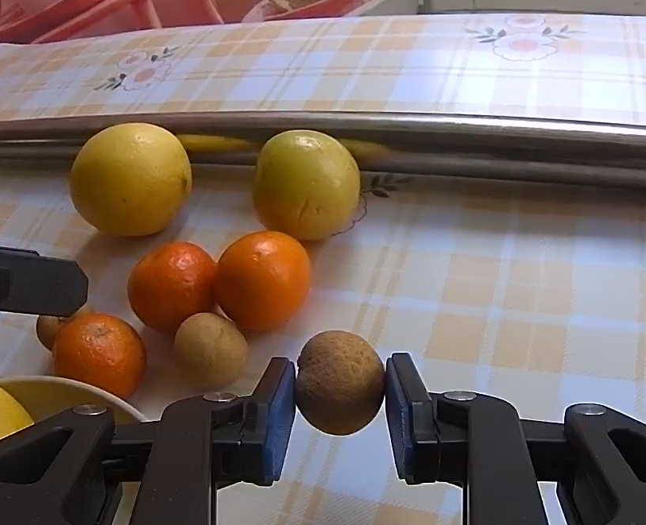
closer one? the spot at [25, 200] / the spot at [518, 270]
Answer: spot at [518, 270]
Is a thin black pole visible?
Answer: No.
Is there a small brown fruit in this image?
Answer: Yes.
